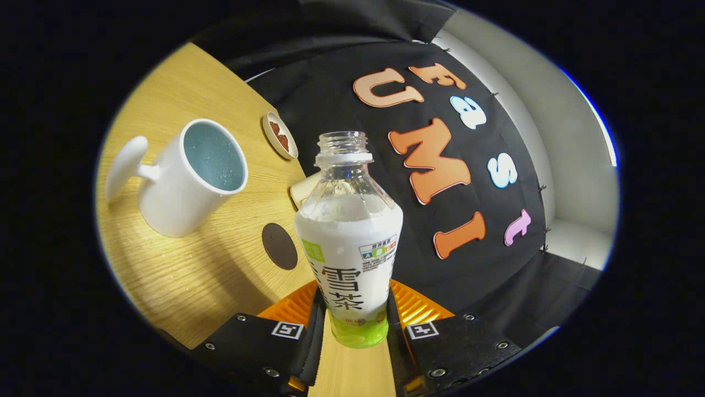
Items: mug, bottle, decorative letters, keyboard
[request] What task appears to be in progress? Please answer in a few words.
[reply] Gripping or moving a bottle
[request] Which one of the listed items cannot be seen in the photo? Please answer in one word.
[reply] Keyboard
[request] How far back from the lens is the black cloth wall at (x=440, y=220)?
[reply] It's roughly 695 mm from the lens.
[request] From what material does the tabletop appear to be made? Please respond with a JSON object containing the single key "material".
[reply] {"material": "wood"}
